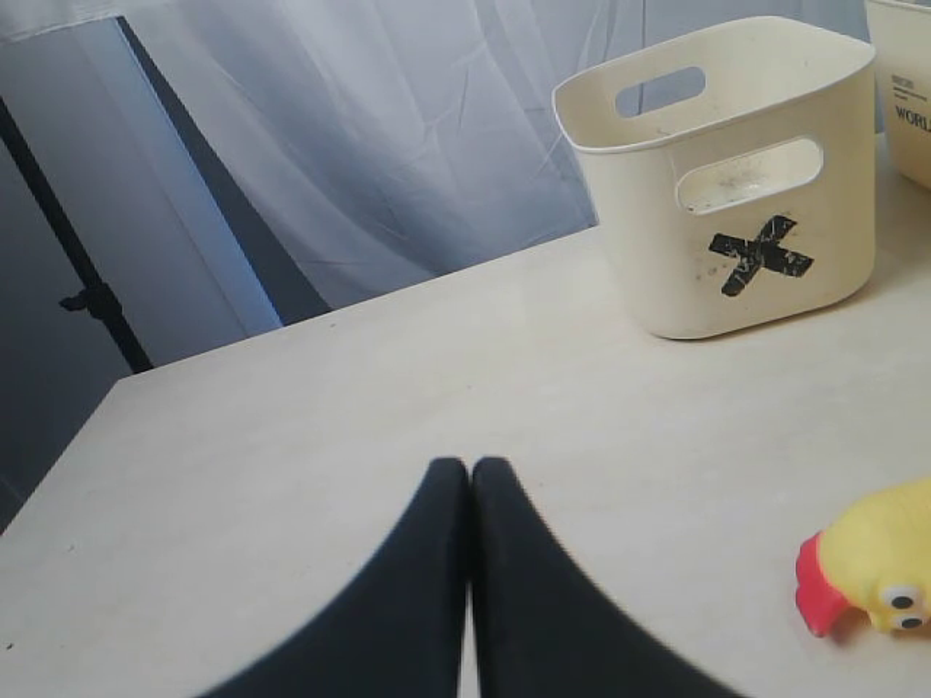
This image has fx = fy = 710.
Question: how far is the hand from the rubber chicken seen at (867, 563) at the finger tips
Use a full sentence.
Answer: The distance from the fingertips to the rubber chicken seen at (867, 563) is 21.8 cm.

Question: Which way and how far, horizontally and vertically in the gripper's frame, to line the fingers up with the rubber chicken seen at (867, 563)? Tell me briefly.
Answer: Shift 14.8 cm right and 10.8 cm down.

